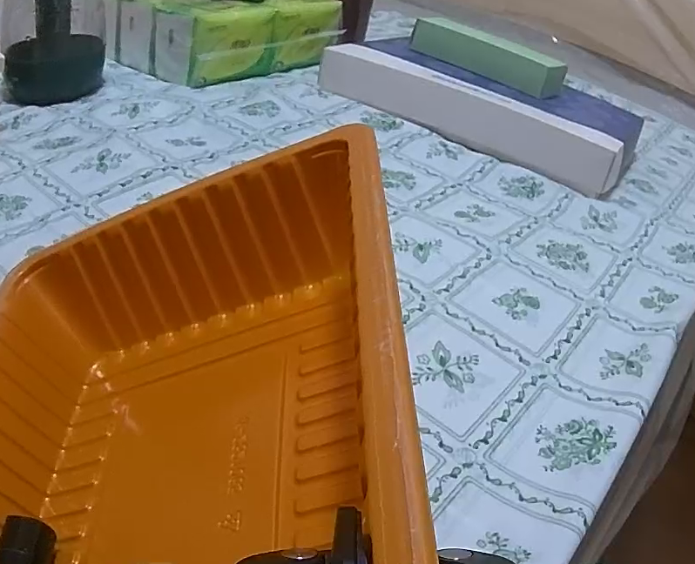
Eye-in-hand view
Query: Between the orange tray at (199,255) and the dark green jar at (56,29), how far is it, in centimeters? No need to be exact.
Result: around 49 centimetres
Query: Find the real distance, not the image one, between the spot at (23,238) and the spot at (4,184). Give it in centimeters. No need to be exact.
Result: around 9 centimetres
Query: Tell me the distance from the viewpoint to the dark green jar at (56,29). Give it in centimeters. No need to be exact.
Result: around 63 centimetres
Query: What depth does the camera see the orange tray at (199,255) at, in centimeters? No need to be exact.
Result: around 31 centimetres
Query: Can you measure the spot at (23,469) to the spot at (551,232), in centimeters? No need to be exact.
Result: around 45 centimetres
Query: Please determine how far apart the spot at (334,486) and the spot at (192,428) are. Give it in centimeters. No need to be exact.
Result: around 8 centimetres
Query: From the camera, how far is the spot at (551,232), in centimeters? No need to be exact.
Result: around 54 centimetres
